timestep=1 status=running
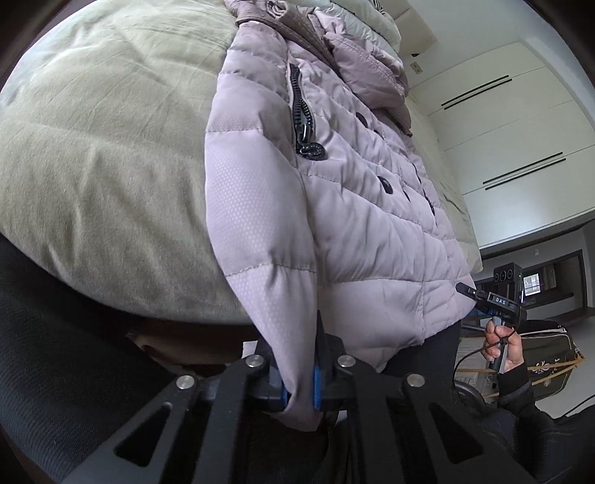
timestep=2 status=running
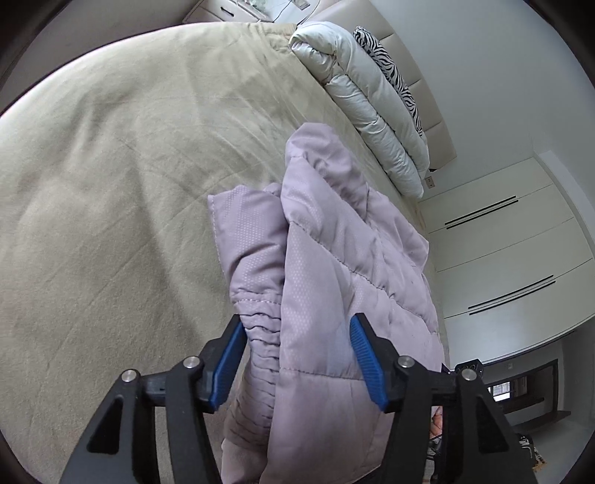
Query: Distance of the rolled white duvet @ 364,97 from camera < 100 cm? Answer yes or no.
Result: yes
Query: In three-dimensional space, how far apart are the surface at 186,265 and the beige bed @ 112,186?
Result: 8.1 cm
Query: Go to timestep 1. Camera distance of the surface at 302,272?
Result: 10.2 cm
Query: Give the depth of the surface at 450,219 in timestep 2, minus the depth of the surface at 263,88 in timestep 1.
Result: 189.8 cm
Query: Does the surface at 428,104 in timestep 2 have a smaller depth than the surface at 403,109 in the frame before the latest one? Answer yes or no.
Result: no
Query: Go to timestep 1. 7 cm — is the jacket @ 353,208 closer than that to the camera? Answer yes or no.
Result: no
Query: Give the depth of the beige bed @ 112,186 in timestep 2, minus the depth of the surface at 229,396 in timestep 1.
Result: 5.1 cm
